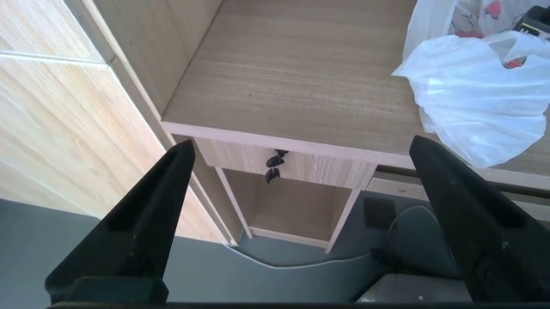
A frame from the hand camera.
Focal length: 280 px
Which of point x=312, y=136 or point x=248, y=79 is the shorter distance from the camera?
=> Point x=312, y=136.
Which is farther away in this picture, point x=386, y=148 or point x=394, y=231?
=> Point x=394, y=231.
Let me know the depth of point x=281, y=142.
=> Around 362 mm.
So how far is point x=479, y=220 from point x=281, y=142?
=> Around 286 mm.
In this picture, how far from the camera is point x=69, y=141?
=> Around 450 mm.
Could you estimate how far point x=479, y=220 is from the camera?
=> Around 84 mm.
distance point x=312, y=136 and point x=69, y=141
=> Around 391 mm.
